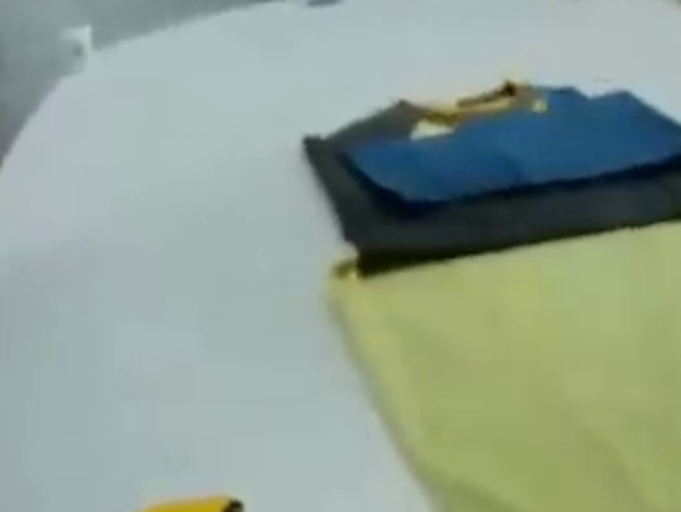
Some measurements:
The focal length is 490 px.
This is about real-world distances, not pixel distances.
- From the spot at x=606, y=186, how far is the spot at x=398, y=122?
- 17.9cm
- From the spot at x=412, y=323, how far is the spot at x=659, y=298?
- 13.6cm
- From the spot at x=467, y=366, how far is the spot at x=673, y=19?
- 115.0cm
